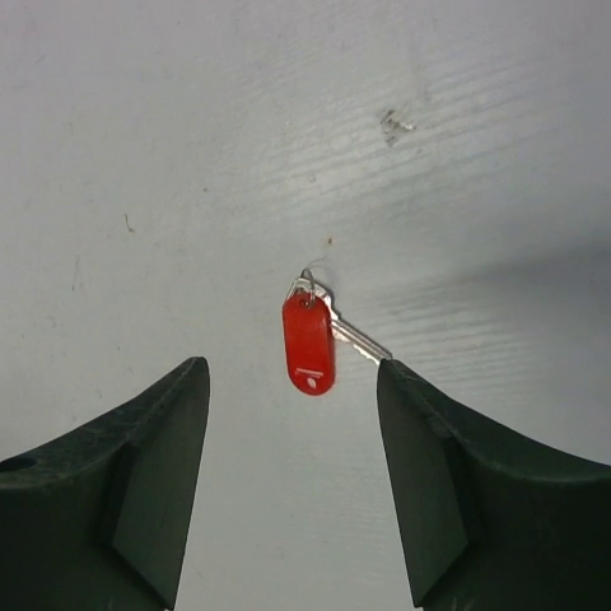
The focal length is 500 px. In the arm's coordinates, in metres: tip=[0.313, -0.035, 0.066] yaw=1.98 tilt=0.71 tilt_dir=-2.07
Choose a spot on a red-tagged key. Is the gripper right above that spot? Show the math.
Red-tagged key: at (306, 315)
Going straight down, the gripper lands at: (368, 304)
Gap right in the image ≈ -0.026 m
Gap up in the image ≈ -0.008 m
Image right, in the arm's axes = (cos(yaw), sin(yaw)) = (cos(1.98), sin(1.98)) = (-0.398, 0.917)
Image up, in the arm's axes = (-sin(yaw), cos(yaw)) = (-0.917, -0.398)
Move = gap right · image right + gap up · image up = -0.026 · (-0.398, 0.917) + (-0.008) · (-0.917, -0.398) = (0.018, -0.021) m
New position = tip + move = (0.313, -0.035) + (0.018, -0.021) = (0.331, -0.056) m
Distance to move = √(0.018² + (-0.021)²) = 0.028 m
Lined up (within 0.02 m)? 0.028 ≥ 0.02, so no
